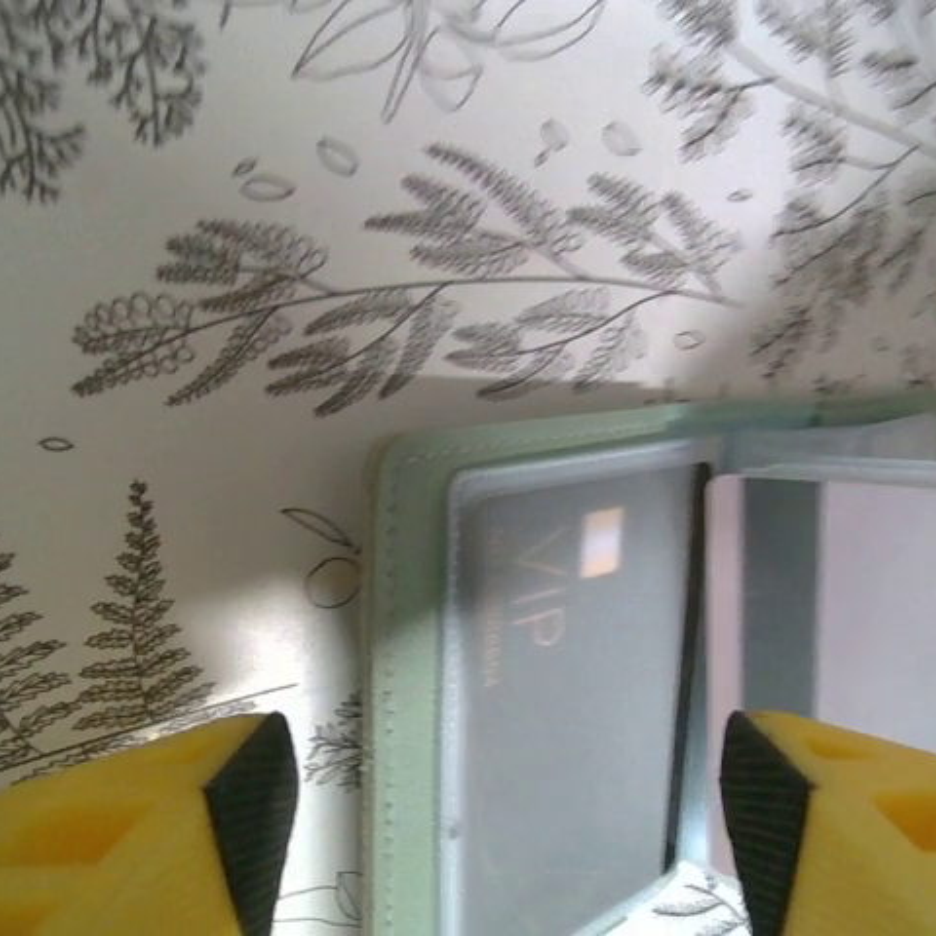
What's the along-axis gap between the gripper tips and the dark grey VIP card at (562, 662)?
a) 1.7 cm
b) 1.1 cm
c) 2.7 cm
c
